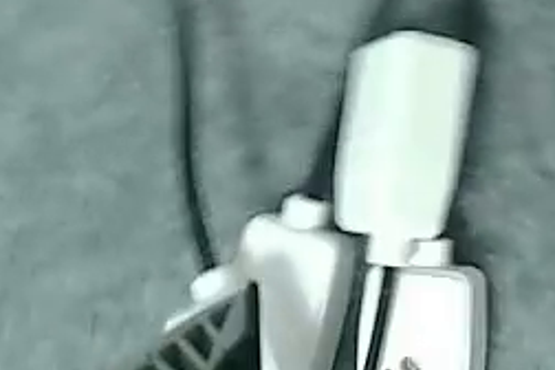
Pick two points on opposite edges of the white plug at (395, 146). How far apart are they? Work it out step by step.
Physical size ≈ 3.2 cm
Opposite edges: (338, 138), (460, 157)
Size in the image = √((460 − 338)² + (157 − 138)²) = 123 px
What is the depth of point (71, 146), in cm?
29.8
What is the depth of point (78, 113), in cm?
29.7
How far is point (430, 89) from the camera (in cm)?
23.2
